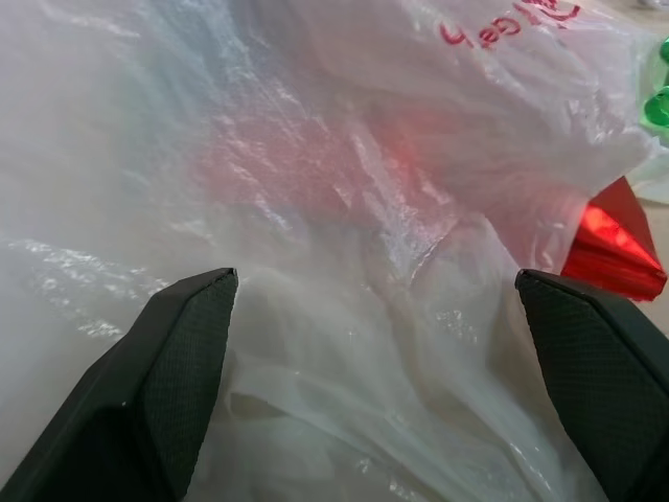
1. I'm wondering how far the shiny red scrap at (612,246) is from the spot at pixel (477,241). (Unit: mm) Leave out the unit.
34
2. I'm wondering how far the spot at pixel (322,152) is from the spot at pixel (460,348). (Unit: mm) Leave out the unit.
63
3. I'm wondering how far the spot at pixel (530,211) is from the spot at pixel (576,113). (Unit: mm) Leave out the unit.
26
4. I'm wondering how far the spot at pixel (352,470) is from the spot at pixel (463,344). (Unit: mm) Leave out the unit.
36
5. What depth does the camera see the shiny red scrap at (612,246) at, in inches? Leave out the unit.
4.1
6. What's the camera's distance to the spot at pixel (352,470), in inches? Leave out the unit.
3.1
